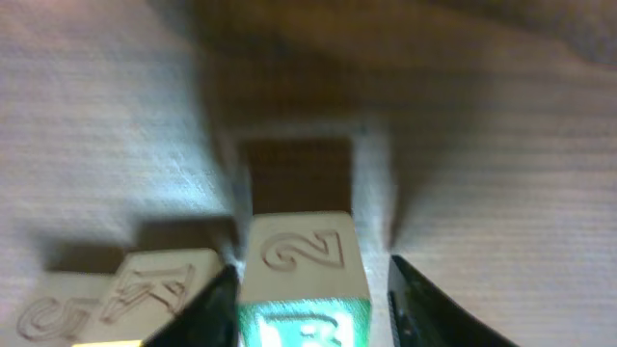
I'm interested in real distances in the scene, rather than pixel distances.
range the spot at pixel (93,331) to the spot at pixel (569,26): 5.1 inches
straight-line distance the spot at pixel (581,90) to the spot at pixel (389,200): 2.1 inches
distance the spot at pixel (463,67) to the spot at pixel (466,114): 0.5 inches
